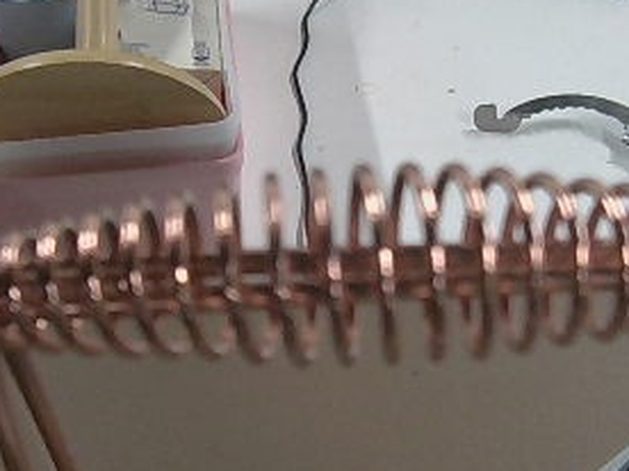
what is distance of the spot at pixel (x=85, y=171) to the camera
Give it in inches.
23.6 inches.
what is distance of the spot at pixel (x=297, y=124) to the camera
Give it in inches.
31.1 inches.
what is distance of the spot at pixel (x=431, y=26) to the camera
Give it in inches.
34.3 inches.
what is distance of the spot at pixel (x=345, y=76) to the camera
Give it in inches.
32.6 inches.
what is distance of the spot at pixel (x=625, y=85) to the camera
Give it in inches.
31.9 inches.
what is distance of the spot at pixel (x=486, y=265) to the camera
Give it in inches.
4.3 inches.
